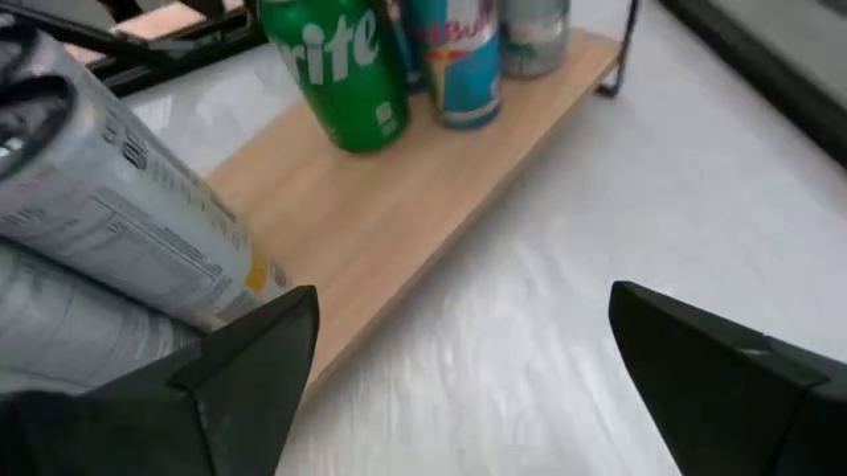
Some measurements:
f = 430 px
> What is the distance that the fingertips are from the green can at pixel [331, 33]?
About 7.1in
> How far forward until the jaws are level with the blue-and-silver Red Bull can at pixel [454, 24]?
About 6.4in
> In the gripper's camera frame: up or down to point at the blue-and-silver Red Bull can at pixel [454, 24]?
Up
